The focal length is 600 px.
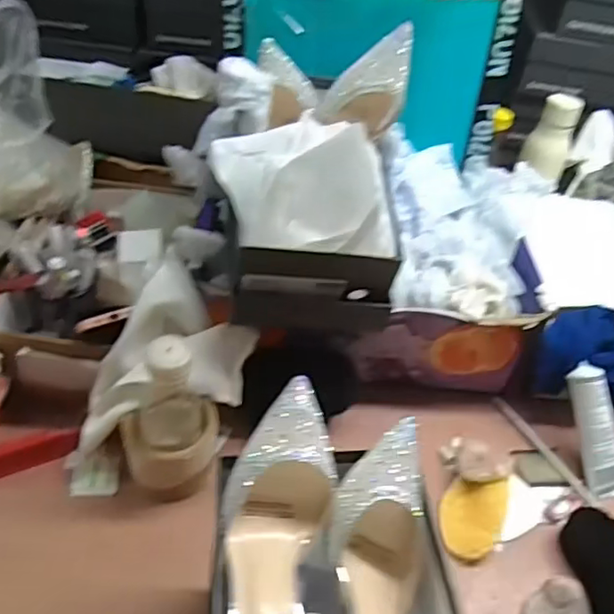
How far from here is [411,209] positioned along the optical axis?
0.76 meters

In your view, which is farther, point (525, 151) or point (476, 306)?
point (525, 151)

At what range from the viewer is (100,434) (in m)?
0.60

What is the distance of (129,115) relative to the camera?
0.96 metres

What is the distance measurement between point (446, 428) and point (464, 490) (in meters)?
0.09

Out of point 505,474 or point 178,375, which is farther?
point 505,474

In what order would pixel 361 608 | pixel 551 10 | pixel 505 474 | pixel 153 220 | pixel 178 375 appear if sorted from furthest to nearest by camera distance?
pixel 551 10, pixel 153 220, pixel 505 474, pixel 178 375, pixel 361 608

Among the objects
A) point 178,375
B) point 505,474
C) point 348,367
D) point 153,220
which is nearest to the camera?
point 178,375

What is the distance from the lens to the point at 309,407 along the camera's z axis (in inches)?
17.73

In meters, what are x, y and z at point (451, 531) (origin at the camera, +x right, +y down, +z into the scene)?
(0.147, 0.228, 0.612)

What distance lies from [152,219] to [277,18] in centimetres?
29.4

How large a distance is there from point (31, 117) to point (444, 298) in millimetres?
515

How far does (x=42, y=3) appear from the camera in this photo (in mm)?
905

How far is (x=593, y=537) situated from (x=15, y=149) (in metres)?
0.76

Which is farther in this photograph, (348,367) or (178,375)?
(348,367)

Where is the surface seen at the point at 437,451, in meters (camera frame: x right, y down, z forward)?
(0.148, 0.164, 0.685)

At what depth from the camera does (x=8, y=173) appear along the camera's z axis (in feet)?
2.28

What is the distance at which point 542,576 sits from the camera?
0.59 meters

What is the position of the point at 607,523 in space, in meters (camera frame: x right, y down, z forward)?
(0.306, 0.221, 0.615)

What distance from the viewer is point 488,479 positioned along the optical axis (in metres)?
0.62

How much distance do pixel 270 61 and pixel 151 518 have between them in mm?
505

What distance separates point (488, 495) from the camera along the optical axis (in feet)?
2.06

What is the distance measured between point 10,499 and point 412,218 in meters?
0.55
